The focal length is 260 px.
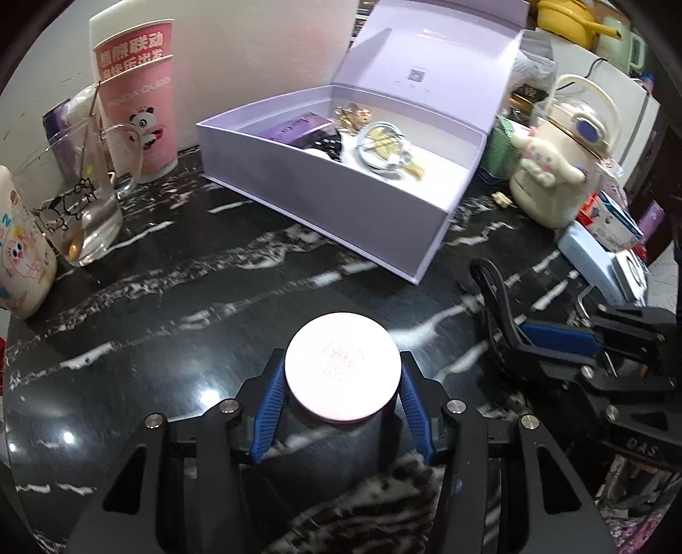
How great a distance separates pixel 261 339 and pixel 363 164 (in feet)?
0.66

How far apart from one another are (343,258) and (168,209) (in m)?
0.16

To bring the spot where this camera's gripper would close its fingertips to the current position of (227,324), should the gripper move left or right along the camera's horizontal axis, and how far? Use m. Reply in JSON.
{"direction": "left", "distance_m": 0.063}

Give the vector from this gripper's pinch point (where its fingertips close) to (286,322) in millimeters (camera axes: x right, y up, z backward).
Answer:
(-29, 16, -10)

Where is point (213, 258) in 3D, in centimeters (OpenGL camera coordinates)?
(-8.5, 2.0, -16.1)

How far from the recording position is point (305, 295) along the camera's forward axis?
15.2 cm

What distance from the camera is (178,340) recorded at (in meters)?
0.13

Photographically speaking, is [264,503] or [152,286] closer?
[264,503]

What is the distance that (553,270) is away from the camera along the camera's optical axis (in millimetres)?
197

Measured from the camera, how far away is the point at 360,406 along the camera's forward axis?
9.4 centimetres

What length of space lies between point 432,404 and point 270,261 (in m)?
0.13

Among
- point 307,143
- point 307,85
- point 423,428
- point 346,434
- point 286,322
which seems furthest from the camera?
point 307,85

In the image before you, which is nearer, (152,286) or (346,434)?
(346,434)

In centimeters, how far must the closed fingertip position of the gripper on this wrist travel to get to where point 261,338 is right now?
4.2

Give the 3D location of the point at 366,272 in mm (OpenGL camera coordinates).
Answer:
(17, 11, -167)

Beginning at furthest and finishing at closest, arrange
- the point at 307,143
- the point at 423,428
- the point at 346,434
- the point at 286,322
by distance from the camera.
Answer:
the point at 307,143 > the point at 286,322 > the point at 346,434 > the point at 423,428

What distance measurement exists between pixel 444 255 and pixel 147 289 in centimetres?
21.5

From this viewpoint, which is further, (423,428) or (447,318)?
(447,318)

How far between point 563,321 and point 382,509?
0.20 meters

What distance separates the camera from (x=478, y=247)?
0.20 meters

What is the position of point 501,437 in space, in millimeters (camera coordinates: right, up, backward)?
(52, -48, -62)

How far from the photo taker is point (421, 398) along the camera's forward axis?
82mm

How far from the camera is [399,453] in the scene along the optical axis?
0.10 metres

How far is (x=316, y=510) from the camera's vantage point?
86mm

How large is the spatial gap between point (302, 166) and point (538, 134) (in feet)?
0.85

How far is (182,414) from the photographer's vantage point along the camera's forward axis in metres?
0.10

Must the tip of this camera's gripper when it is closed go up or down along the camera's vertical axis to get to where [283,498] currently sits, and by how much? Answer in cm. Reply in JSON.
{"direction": "down", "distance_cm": 6.0}
